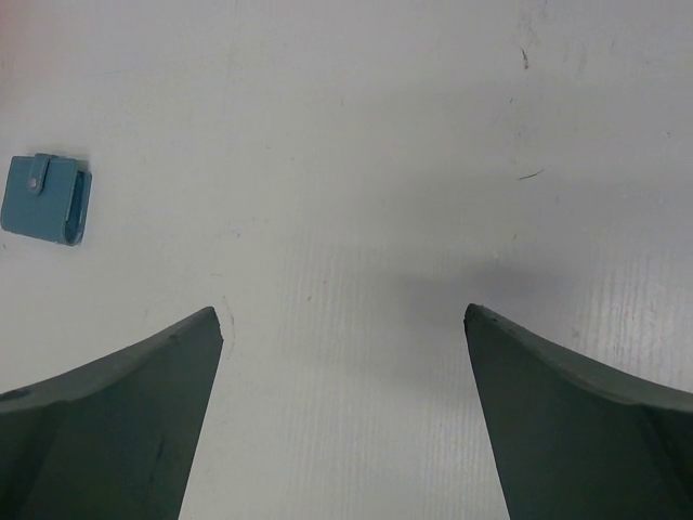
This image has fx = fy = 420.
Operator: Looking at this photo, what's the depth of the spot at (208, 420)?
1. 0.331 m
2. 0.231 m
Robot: 1
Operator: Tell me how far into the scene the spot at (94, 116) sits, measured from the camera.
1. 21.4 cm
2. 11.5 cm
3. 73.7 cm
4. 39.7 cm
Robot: 4
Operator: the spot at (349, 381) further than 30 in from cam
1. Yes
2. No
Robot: 2
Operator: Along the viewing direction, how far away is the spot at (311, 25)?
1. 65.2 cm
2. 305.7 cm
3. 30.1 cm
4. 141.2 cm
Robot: 3
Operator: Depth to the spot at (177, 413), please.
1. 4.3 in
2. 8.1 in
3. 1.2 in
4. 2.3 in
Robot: 1
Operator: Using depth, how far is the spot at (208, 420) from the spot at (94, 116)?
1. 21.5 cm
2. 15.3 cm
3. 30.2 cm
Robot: 3
